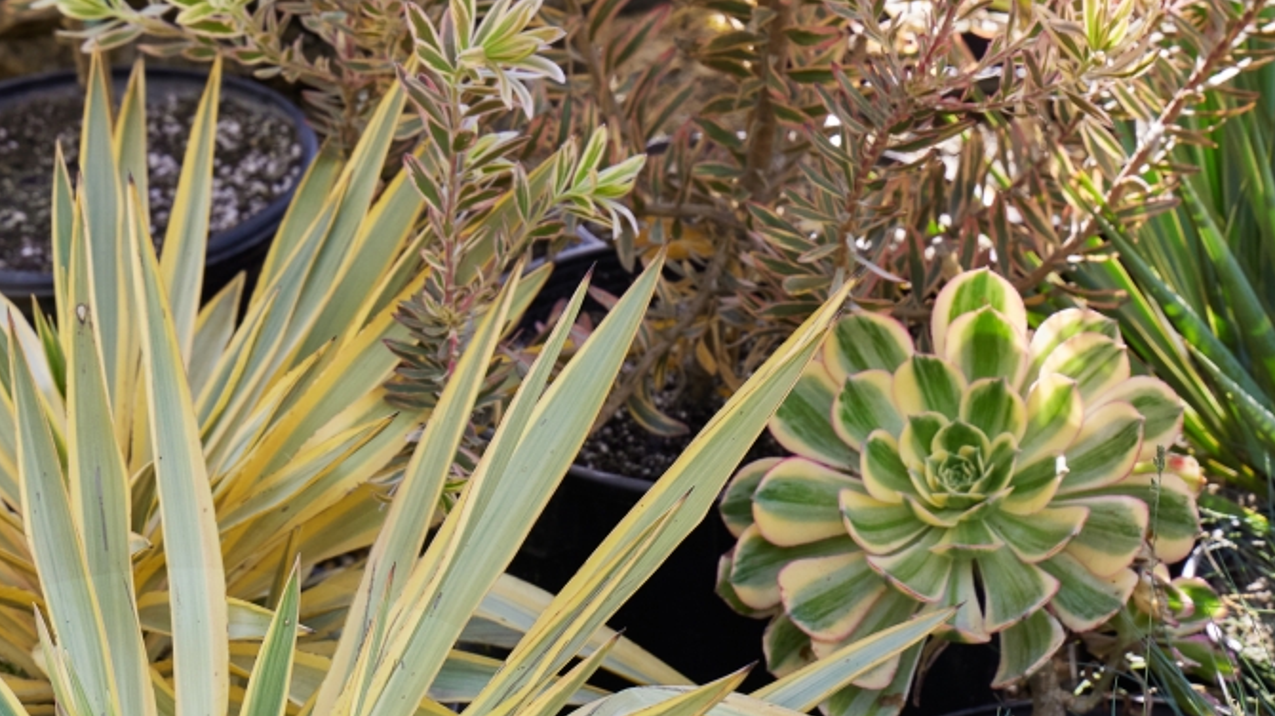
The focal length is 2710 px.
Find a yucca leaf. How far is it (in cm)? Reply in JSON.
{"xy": [187, 555], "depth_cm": 101.8}
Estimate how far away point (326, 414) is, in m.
1.173
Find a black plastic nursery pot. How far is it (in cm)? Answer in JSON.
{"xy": [56, 98], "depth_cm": 173.4}
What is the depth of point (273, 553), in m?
1.159
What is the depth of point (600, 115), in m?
1.219
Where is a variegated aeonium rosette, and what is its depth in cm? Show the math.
Location: (958, 488)
Endpoints: (722, 587), (1178, 400)
Size in pixels = √((1178 - 722)² + (587 - 400)²) = 493 px
Real size ≈ 19.5 cm
Depth = focal length × real size / size in pixels = 2710 × 19.5 / 493 = 107.2 cm
